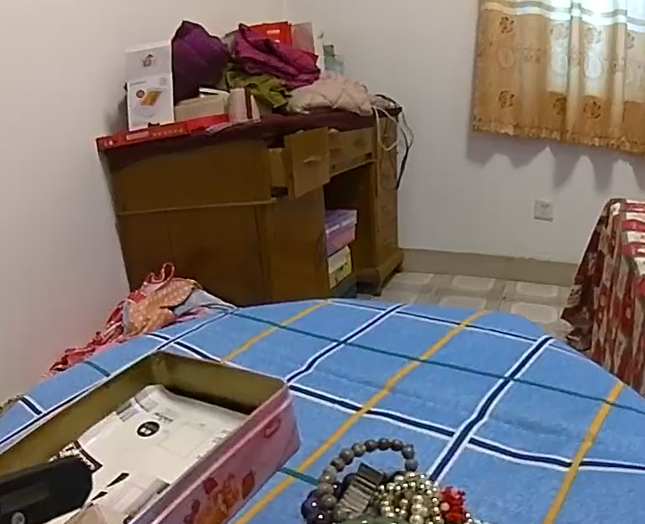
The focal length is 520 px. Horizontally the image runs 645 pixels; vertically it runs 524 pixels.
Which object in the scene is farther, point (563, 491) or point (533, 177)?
point (533, 177)

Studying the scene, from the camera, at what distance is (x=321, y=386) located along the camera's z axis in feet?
1.304

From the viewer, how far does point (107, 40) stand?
1.408m

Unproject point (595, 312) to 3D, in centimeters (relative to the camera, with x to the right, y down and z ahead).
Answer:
(71.4, 11.1, 121.9)

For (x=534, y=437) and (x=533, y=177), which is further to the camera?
(x=533, y=177)

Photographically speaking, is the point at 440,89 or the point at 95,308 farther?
the point at 440,89

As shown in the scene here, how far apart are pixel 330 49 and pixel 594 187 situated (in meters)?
1.287

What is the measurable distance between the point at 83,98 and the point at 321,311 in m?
1.245

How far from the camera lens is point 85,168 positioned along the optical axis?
55.96 inches

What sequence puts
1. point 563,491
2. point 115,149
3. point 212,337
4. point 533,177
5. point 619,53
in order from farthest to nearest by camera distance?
1. point 533,177
2. point 619,53
3. point 115,149
4. point 212,337
5. point 563,491

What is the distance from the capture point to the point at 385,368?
0.406 meters

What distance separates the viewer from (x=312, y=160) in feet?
4.640

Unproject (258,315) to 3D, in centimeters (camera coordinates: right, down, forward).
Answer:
(-6.8, 5.4, 54.0)

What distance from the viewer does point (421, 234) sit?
2.407 meters

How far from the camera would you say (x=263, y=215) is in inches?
52.68

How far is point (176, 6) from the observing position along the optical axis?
65.11 inches

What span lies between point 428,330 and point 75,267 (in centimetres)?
126.0

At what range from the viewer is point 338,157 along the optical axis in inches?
67.65

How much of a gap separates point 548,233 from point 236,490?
2157 millimetres

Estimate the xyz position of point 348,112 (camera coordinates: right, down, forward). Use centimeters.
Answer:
(6.9, -51.4, 171.0)

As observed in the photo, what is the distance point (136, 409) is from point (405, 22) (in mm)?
2157

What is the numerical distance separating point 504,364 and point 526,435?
0.092 m

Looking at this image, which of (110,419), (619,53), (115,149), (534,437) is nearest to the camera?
(534,437)
